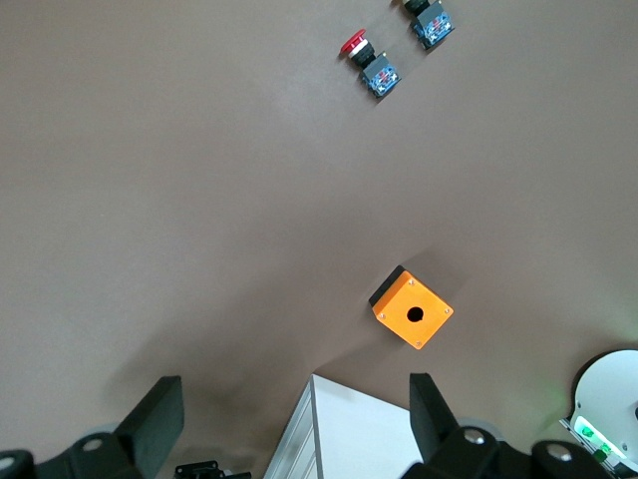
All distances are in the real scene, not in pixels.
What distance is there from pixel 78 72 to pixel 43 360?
407 mm

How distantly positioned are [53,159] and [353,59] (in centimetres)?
40.7

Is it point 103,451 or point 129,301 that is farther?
point 129,301

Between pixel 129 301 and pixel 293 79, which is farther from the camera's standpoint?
pixel 129 301

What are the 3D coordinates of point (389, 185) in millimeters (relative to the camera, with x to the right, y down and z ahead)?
(93, -76, 527)

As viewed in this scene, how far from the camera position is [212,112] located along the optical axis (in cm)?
49.5

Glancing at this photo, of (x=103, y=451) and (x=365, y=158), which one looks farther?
(x=365, y=158)

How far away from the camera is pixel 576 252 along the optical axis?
1.841 ft

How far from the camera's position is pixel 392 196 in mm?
530

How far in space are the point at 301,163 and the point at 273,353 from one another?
0.280 metres

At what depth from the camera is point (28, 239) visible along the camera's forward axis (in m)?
0.520

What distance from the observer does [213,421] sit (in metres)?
0.591

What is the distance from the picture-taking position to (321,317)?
0.564 metres

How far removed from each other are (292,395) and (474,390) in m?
0.284

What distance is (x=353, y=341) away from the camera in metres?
0.574

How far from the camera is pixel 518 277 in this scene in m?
0.565

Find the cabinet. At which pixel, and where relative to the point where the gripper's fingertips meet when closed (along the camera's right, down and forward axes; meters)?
[339,429], offset (0.033, 0.168, 0.300)

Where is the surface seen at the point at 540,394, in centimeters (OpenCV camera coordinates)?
(35.0, 24.5, 61.0)
